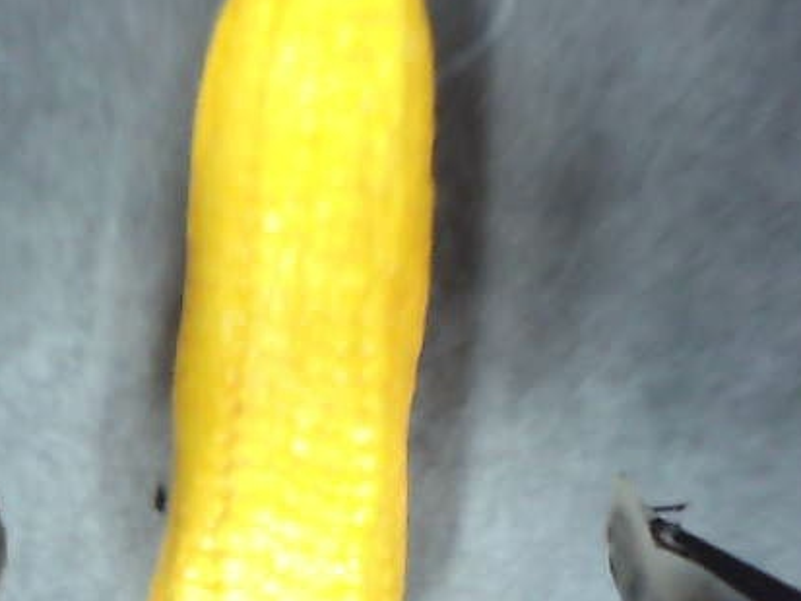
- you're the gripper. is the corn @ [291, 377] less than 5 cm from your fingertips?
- Yes.
